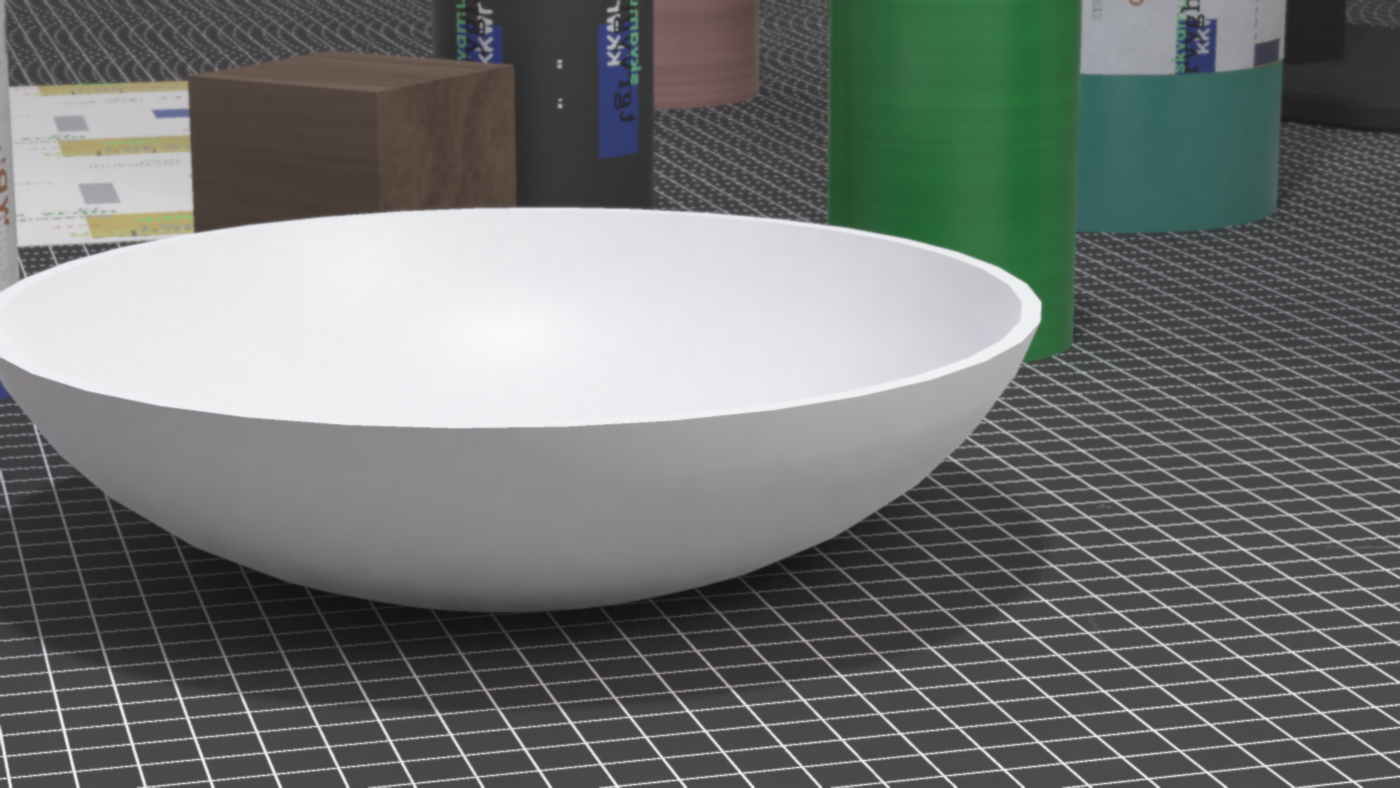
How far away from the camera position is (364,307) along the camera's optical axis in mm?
550

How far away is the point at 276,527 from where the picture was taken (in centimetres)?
42.3

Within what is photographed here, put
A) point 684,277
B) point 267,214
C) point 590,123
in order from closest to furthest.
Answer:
point 684,277 < point 267,214 < point 590,123

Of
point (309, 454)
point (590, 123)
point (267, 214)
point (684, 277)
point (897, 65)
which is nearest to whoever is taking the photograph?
point (309, 454)

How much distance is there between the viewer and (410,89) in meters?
0.65

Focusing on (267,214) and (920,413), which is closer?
(920,413)

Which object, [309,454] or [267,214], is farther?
[267,214]

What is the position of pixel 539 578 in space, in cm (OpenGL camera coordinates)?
(-2.3, -2.6, -42.9)

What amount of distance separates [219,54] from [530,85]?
440 millimetres

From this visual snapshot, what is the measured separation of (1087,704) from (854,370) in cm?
12.1

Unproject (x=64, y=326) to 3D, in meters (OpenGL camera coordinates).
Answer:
(-0.105, 0.011, -0.501)

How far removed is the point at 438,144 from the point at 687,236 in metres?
0.12

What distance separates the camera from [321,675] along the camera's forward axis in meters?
0.43

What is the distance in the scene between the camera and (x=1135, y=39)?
2.460ft

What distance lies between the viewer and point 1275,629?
0.45 metres

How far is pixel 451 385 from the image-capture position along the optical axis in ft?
1.79

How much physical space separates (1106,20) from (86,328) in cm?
32.7

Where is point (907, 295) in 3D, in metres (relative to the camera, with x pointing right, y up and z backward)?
(0.036, 0.017, -0.525)

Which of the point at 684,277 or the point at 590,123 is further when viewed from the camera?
the point at 590,123

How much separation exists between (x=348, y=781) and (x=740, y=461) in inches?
2.76

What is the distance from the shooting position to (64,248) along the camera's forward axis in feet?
2.44

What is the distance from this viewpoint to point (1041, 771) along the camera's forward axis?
1.282ft

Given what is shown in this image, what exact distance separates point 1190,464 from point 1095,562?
0.215 ft
